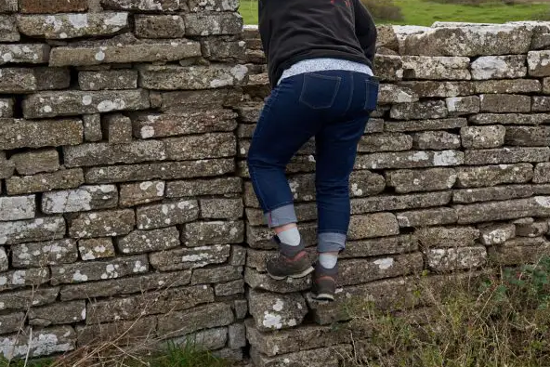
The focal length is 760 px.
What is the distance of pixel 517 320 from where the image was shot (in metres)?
4.82

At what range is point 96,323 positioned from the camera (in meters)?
4.82

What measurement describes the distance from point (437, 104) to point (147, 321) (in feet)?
7.76

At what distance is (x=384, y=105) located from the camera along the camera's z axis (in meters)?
5.03

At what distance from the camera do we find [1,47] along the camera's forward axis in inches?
171

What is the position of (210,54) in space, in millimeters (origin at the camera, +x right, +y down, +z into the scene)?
(-398, -800, 4749)

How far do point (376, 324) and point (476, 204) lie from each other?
1195mm

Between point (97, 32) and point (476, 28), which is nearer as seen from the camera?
point (97, 32)

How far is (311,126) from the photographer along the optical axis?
14.8ft

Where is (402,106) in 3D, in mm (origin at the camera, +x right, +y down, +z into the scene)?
(857, -517, 5068)

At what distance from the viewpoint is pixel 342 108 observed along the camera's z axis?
4448mm

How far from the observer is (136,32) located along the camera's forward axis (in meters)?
4.58

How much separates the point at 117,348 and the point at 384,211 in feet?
6.19

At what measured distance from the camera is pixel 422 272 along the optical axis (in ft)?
17.0

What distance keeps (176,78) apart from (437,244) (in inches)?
82.6

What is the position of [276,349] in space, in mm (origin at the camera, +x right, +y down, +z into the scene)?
(14, 1030, 4853)

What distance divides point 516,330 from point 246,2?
369 inches

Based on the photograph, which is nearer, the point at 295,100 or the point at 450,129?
the point at 295,100

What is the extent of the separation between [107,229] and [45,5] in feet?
4.44

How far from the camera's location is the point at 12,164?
4.51 m

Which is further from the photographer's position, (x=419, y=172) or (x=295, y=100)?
(x=419, y=172)
